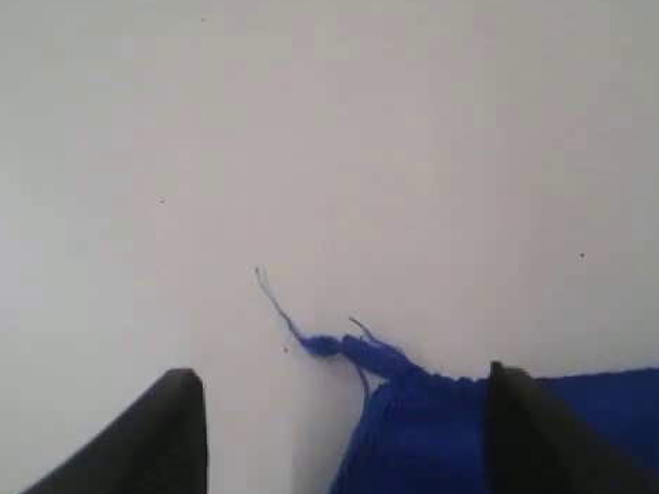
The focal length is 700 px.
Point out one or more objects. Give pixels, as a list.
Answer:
- loose thread (288, 320)

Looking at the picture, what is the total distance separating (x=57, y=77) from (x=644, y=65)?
8.31 inches

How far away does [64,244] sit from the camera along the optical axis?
0.219 metres

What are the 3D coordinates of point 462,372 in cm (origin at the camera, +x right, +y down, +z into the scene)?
(3.5, 3.3, 18.2)

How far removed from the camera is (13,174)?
0.237m

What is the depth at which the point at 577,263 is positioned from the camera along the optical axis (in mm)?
197

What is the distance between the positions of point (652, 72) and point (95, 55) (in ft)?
0.663

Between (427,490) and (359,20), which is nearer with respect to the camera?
(427,490)

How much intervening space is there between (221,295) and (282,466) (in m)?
0.054

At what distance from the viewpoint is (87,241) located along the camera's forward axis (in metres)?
0.219

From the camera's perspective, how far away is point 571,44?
0.247 metres

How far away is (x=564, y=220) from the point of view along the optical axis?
0.205 meters

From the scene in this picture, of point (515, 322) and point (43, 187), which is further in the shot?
point (43, 187)

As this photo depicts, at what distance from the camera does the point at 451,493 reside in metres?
0.165

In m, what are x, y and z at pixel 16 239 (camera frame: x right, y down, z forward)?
(-0.099, -0.002, 0.222)

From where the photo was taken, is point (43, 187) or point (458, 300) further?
point (43, 187)

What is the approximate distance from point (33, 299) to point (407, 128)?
0.129 metres

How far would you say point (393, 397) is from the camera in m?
0.180
